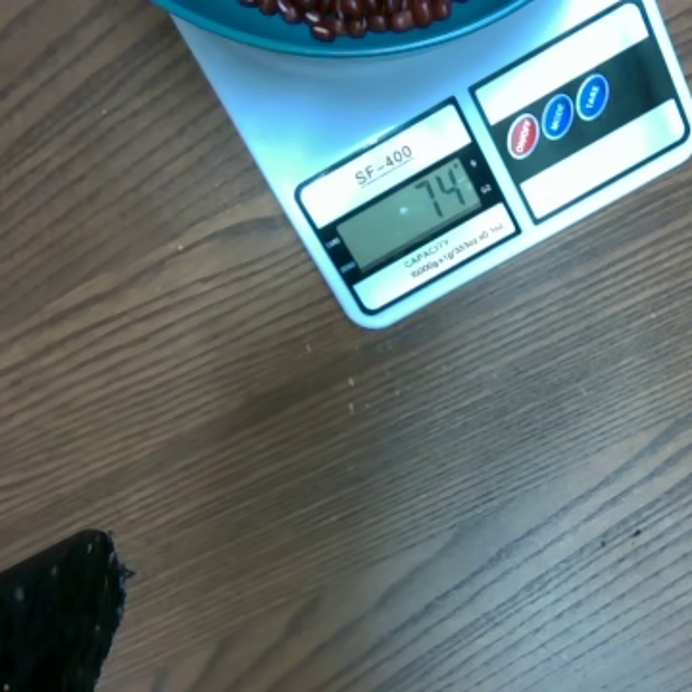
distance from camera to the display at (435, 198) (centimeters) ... 23
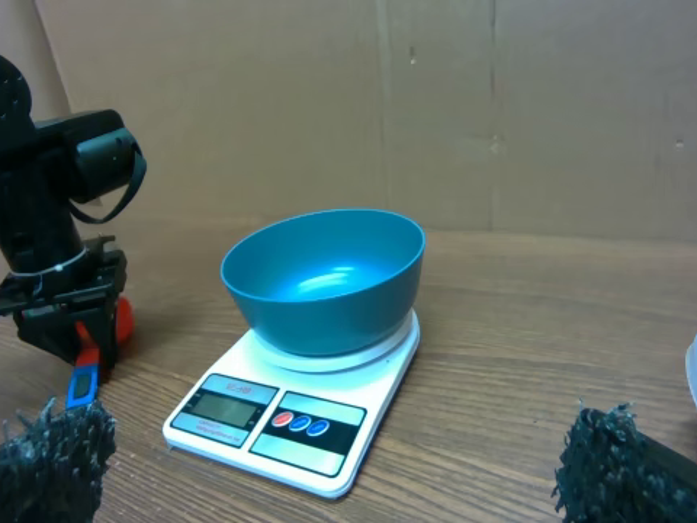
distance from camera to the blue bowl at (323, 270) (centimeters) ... 47
